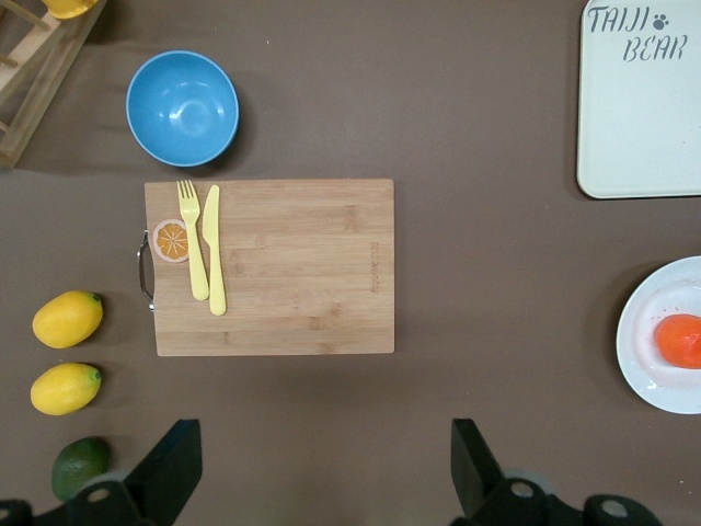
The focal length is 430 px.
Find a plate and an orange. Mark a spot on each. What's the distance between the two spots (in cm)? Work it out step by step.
Plate: at (670, 290), depth: about 58.7 cm
Orange: at (169, 235), depth: about 55.9 cm
Offset across the image: about 69.1 cm
Depth offset = 58.7 - 55.9 = 2.8 cm
Distance = sqrt(offset across the image^2 + depth offset^2) = sqrt(69.1^2 + 2.8^2) = 69.2 cm
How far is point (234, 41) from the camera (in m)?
0.543
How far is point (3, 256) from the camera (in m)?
0.571
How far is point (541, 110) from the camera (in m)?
0.561
